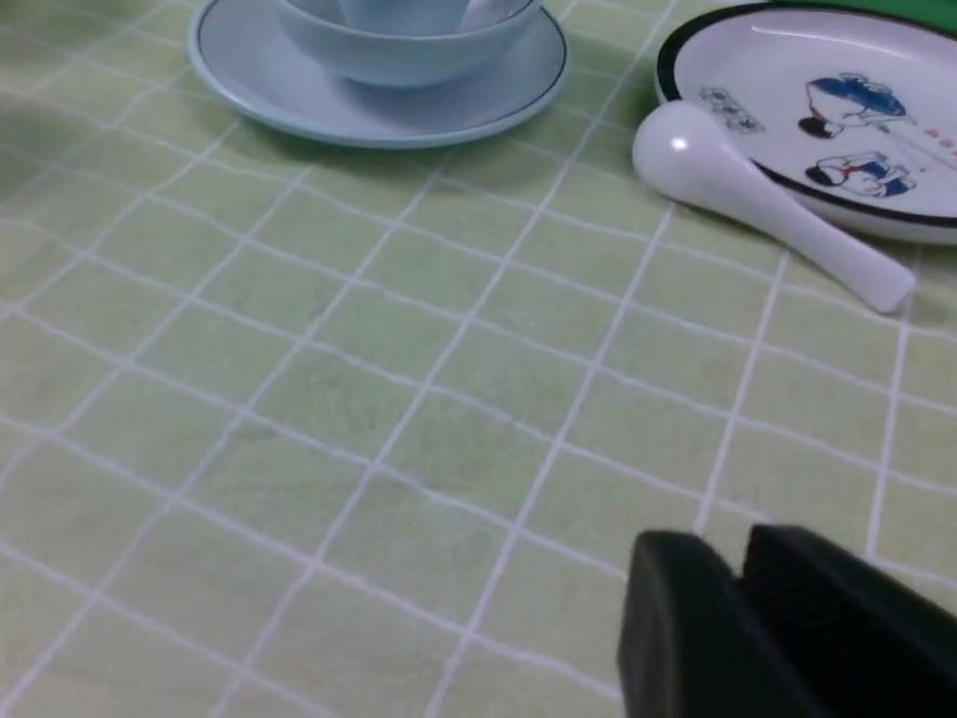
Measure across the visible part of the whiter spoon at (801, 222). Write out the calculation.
Real size ≈ 12.7 cm
Endpoints: (640, 126), (913, 290)
Apparent size = sqrt((913 - 640)^2 + (290 - 126)^2) = 318 px
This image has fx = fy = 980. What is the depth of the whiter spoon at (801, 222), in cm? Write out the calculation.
Distance = focal length * real size / apparent size = 980 * 12.7 / 318 = 39.1 cm
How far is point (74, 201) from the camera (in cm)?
40.7
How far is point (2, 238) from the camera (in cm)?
38.9
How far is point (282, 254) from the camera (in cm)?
38.8
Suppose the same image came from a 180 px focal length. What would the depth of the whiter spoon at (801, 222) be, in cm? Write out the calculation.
Distance = focal length * real size / apparent size = 180 * 12.7 / 318 = 7.2 cm
